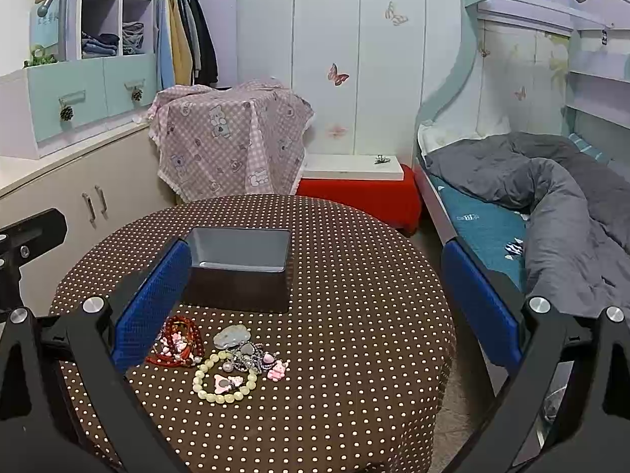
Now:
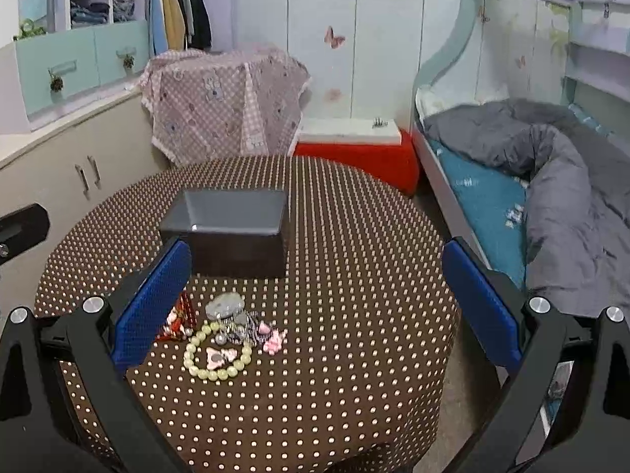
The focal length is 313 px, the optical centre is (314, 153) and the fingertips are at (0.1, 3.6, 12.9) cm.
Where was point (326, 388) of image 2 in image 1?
[325, 412]
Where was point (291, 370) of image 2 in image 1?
[293, 395]
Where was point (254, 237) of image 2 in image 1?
[259, 274]
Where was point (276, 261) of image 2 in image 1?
[280, 297]
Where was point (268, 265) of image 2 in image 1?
[272, 301]
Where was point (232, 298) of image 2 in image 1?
[238, 330]
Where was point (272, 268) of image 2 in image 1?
[276, 303]
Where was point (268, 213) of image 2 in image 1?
[273, 251]
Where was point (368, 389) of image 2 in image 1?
[365, 413]
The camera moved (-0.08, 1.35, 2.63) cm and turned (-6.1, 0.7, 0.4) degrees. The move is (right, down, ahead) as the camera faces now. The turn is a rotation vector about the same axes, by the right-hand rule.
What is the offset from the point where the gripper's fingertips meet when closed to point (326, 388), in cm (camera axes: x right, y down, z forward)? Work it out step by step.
In image 1: (325, 412)
Lens distortion: too large to triangulate
Depth: about 20.7 cm
Right of the camera: about 1.0 cm
Down from the camera: about 19.7 cm
From the fingertips = (right, down, depth) - fingertips = (1.0, 19.7, 20.7) - (0.1, 3.6, 12.9) = (0.9, 16.1, 7.8) cm
Between the fingers? no
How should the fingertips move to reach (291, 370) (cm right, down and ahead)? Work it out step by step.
In image 1: (293, 395)
Lens distortion: too large to triangulate
Depth: about 22.5 cm
Right of the camera: about -2.0 cm
Down from the camera: about 18.9 cm
From the fingertips = (right, down, depth) - fingertips = (-2.0, 18.9, 22.5) - (0.1, 3.6, 12.9) = (-2.1, 15.3, 9.6) cm
Between the fingers? no
